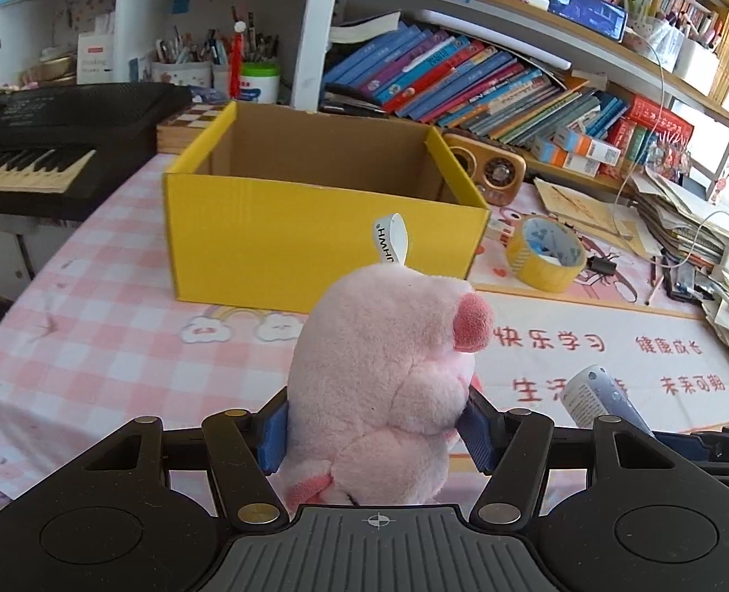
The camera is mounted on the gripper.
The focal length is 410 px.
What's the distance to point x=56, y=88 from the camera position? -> 58.4 centimeters
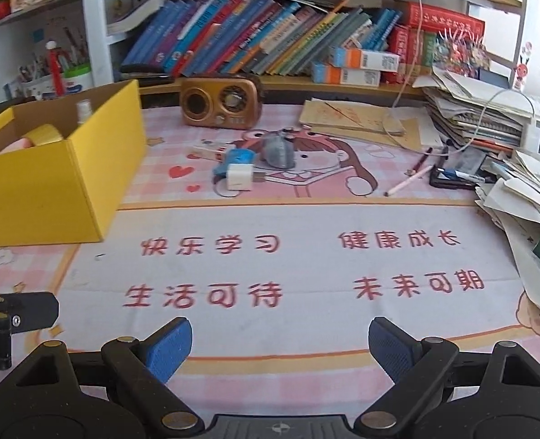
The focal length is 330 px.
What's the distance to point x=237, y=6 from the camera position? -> 63.1 centimeters
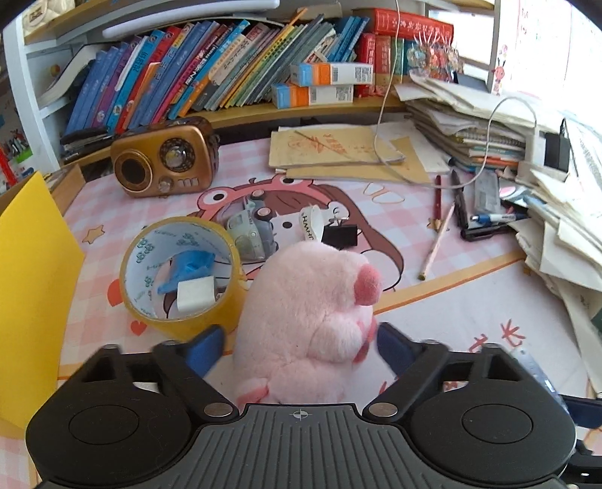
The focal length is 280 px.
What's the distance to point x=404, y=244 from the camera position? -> 25.3 centimeters
